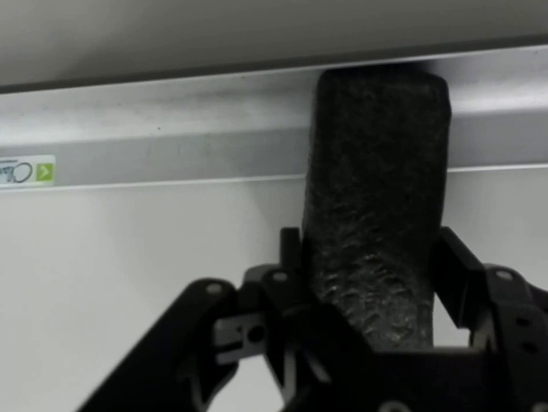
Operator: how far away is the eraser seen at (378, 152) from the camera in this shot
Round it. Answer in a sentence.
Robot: As far as I can tell, the eraser seen at (378, 152) is 0.15 m from the camera.
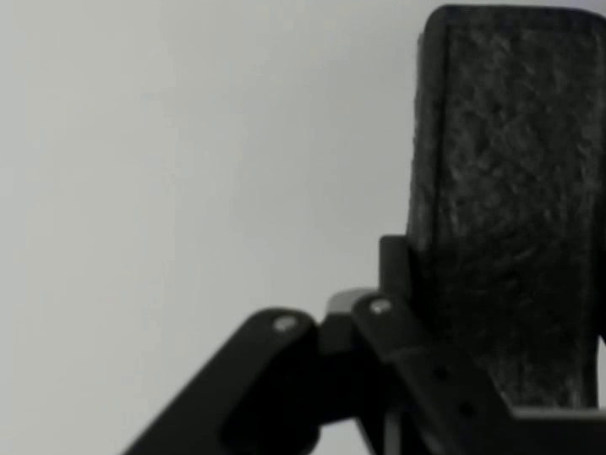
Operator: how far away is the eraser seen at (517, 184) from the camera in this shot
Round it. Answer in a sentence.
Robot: As far as I can tell, the eraser seen at (517, 184) is 0.14 m from the camera.
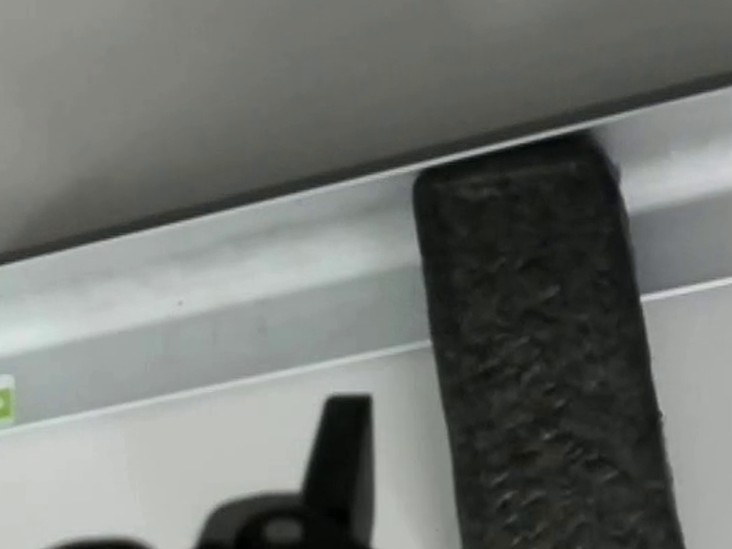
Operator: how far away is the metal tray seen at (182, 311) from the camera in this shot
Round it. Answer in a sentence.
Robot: As far as I can tell, the metal tray seen at (182, 311) is 0.31 m from the camera.
